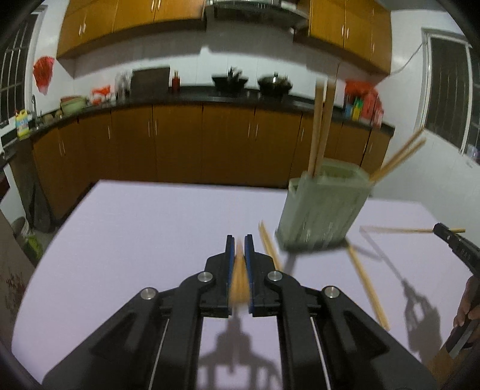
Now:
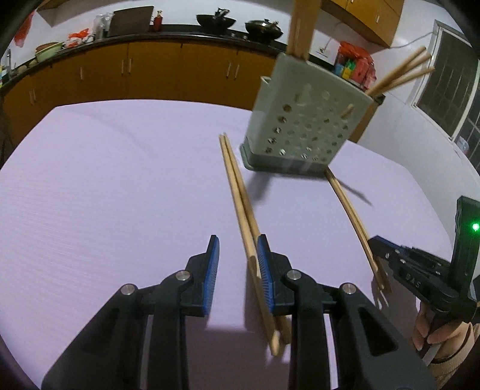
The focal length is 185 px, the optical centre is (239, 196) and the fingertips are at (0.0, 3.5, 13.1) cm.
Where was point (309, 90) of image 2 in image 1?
[325, 197]
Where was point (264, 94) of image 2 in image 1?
[291, 202]
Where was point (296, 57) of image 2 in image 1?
[316, 176]
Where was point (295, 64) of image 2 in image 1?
[314, 184]
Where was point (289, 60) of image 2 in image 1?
[310, 182]
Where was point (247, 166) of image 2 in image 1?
[282, 248]
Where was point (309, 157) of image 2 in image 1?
[329, 234]
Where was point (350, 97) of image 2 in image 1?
[357, 191]
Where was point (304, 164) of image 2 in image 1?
[325, 241]
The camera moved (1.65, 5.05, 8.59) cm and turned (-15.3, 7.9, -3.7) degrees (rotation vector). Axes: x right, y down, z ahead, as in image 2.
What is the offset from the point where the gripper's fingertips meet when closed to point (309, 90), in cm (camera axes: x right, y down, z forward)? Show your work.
In image 1: (325, 197)
Lens distortion: too large to triangulate
Depth ≈ 15.7 cm
Right of the camera ≈ 7.1 cm
Down from the camera ≈ -10.8 cm
From the fingertips = (right, down, depth) - fingertips = (7.1, -10.8, 15.7) - (0.0, 3.5, 13.1) = (7.1, -14.3, 2.6) cm
If I closed now, would that point be between the fingertips? no
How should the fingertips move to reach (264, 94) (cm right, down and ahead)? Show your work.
In image 1: (291, 202)
Lens distortion: too large to triangulate
Depth ≈ 18.1 cm
Right of the camera ≈ 2.7 cm
Down from the camera ≈ -11.2 cm
From the fingertips = (right, down, depth) - fingertips = (2.7, -11.2, 18.1) - (0.0, 3.5, 13.1) = (2.7, -14.7, 5.0) cm
If I closed now, would that point be between the fingertips? no
